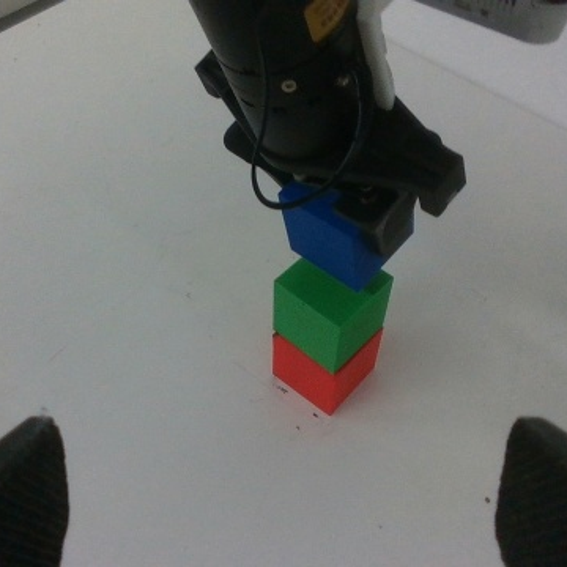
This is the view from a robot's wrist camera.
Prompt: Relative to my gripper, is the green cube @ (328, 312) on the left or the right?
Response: right

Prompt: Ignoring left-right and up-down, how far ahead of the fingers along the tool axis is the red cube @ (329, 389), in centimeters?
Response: roughly 30.2 centimeters

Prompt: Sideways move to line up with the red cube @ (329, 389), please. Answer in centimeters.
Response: right by 4.9 centimeters

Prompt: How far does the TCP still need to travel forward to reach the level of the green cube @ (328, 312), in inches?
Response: roughly 10.5 inches

